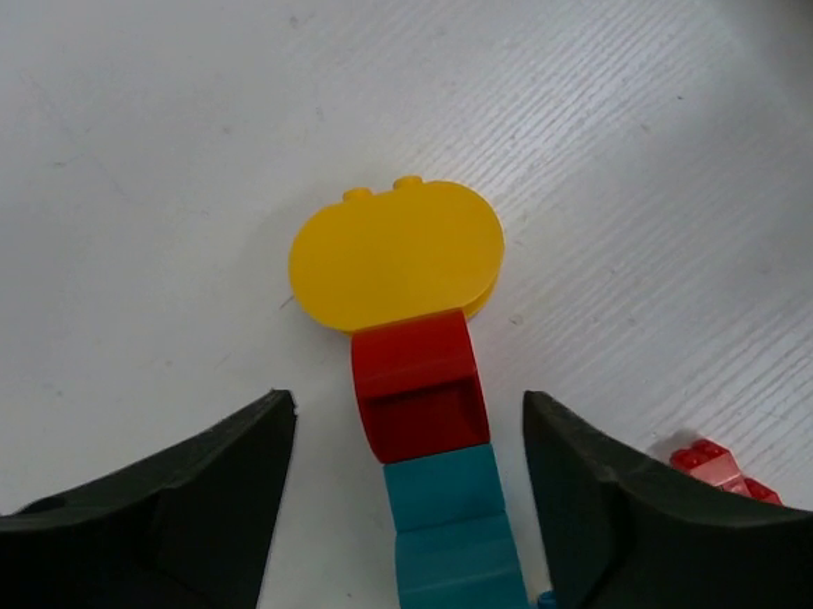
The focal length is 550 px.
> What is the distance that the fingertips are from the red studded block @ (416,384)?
Approx. 1.1 cm
